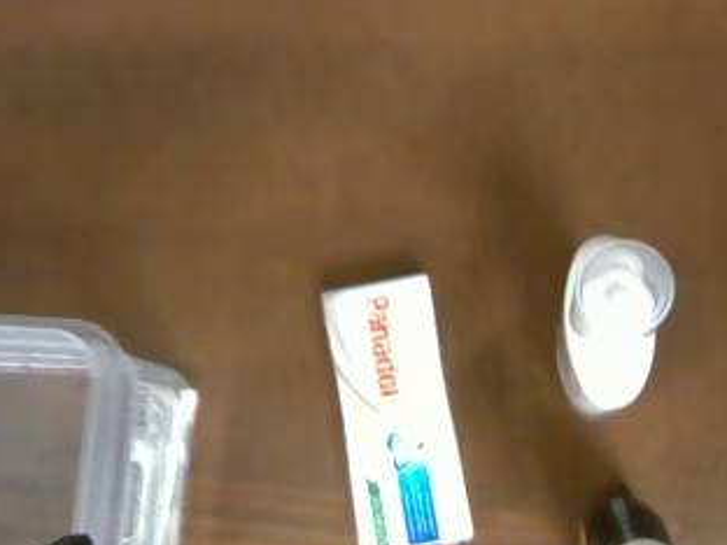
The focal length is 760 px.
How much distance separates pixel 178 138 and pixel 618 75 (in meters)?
0.236

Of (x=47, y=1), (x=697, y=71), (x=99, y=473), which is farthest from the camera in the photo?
(x=47, y=1)

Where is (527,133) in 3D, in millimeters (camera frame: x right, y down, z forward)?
(85, -71, 384)

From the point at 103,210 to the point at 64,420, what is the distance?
11.1 centimetres

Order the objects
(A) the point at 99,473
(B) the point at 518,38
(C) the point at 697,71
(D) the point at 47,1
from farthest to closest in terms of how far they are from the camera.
(D) the point at 47,1, (B) the point at 518,38, (C) the point at 697,71, (A) the point at 99,473

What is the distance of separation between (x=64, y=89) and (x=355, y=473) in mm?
274

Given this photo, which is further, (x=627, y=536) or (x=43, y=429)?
(x=43, y=429)

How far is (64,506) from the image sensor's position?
392 mm

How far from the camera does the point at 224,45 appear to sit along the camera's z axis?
1.424 ft

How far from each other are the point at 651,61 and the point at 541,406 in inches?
7.35

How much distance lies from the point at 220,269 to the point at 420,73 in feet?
0.482

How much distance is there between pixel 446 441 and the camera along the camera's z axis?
333 millimetres

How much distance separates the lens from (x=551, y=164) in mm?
378

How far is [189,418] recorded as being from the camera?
37.7 cm

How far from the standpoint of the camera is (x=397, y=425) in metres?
0.337

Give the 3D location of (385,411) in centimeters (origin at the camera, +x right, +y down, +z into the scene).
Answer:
(1.1, 6.2, 33.9)

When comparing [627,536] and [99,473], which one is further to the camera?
[99,473]

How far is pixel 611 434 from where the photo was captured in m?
0.342

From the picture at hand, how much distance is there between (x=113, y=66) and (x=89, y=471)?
0.808 feet

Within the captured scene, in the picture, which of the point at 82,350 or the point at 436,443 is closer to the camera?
the point at 82,350

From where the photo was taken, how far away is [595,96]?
0.381 meters

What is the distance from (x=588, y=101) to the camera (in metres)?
0.381

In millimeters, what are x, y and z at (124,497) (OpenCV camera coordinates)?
(-92, 88, 307)
